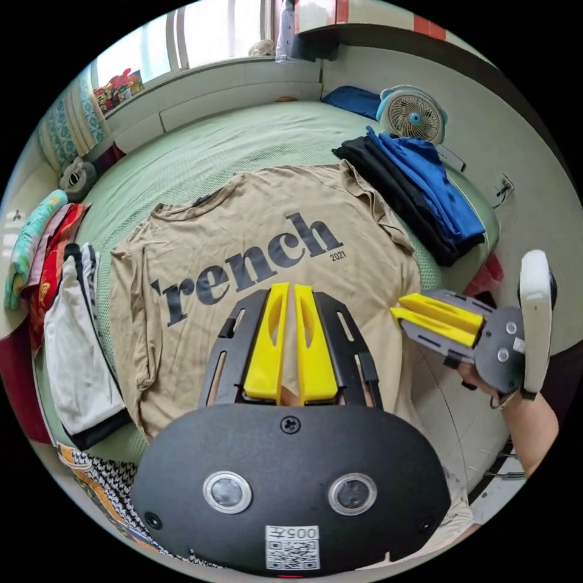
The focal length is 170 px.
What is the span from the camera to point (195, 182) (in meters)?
0.346

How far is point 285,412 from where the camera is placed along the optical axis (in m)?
0.050

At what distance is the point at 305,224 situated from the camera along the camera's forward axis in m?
0.294

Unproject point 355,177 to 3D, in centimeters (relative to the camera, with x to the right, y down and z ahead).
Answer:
(13.9, -26.7, 31.6)

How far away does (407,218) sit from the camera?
0.925 ft

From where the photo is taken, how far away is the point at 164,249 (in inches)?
10.74

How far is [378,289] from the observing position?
250 millimetres

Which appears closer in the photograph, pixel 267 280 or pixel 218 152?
pixel 267 280

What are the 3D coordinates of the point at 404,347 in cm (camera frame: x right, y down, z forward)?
(17.4, 8.2, 23.0)

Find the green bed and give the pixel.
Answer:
[243,140]

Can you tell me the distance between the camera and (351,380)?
6.7 centimetres

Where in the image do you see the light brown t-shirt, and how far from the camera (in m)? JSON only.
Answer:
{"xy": [255, 268], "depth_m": 0.267}

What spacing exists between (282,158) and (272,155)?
0.035m

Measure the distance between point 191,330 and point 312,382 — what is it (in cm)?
23.0

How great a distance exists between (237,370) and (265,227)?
0.904 feet

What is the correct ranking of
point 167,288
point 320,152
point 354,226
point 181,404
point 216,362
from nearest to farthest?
point 216,362 < point 181,404 < point 167,288 < point 354,226 < point 320,152

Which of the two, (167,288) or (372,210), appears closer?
(167,288)

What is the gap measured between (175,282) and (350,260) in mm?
298

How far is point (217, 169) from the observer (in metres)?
0.362
